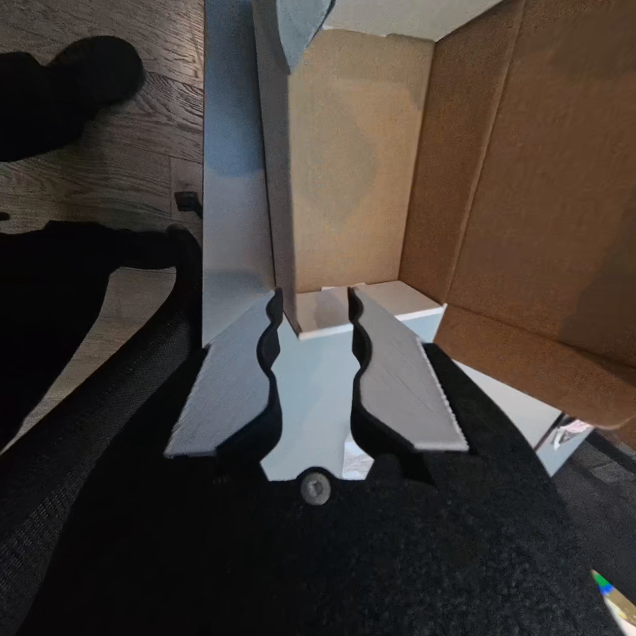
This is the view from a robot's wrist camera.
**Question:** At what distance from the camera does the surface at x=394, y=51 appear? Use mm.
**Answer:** 146 millimetres.

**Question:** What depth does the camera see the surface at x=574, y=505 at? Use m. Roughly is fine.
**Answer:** 0.83 metres.

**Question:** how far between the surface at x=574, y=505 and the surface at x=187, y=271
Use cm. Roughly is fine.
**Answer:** 126 centimetres.

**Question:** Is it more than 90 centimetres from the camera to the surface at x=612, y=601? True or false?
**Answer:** True.

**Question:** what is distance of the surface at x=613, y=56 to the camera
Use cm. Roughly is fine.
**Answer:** 10 centimetres.

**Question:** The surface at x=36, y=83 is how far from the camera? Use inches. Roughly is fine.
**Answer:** 18 inches.

